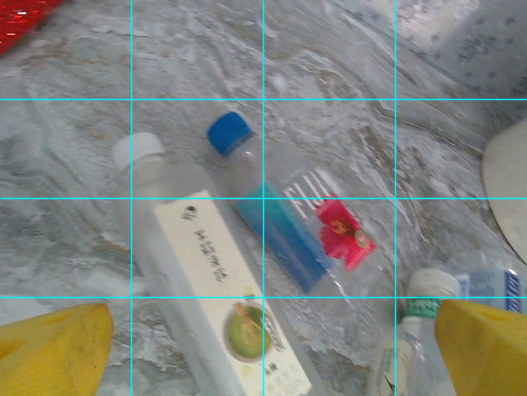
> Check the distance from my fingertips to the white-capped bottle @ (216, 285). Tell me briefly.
Around 83 mm to the white-capped bottle @ (216, 285).
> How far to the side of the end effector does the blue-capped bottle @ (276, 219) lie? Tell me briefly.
About 3 mm to the right.
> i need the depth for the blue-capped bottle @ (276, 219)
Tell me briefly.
218 mm or so.
